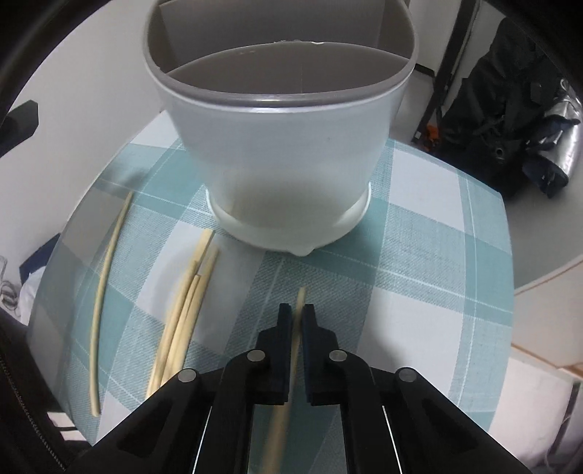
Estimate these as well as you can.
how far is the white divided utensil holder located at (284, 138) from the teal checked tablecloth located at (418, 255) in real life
Approximately 127 mm.
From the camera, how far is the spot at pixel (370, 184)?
Its depth is about 166 mm.
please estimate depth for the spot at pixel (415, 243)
Estimated at 147 mm.
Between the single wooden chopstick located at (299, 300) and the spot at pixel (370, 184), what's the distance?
I'd say 106 mm.
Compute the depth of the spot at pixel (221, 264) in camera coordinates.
The depth is 138 mm.
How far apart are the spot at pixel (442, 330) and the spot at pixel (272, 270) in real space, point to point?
That's roughly 120 mm.
